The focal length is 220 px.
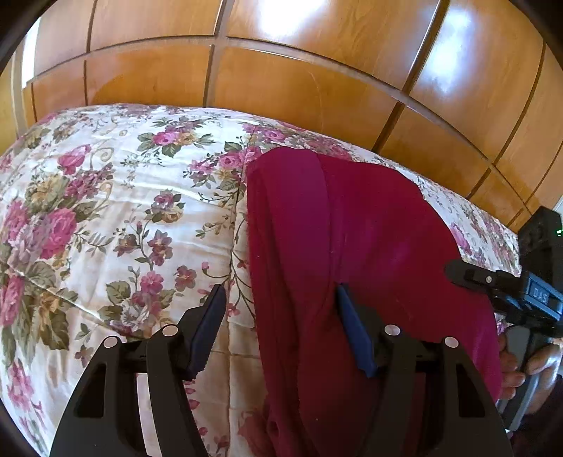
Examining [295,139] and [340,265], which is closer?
[340,265]

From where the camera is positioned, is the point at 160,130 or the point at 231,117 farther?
the point at 231,117

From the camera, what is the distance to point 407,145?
415mm

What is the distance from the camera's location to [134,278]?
0.125 metres

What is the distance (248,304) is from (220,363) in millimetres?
46

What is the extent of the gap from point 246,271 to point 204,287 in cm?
3.4

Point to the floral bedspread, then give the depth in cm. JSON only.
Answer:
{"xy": [123, 211], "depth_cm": 15.6}

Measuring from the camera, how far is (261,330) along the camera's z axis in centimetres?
10.9

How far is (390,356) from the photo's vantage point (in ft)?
0.201

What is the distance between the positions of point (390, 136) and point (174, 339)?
51.3cm

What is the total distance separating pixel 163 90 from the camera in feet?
1.134

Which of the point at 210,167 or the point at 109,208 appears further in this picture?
the point at 210,167

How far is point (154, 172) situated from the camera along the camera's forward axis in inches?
7.61

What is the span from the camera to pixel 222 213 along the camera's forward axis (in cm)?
18.6

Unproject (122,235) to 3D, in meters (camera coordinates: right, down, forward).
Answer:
(-0.129, 0.000, 0.142)

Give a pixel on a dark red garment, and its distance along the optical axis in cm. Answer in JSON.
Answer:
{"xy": [369, 246], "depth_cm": 15.8}

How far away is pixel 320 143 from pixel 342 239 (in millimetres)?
216

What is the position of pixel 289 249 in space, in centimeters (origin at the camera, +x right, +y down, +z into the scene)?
(0.5, 0.9, 13.4)

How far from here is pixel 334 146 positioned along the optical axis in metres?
0.321
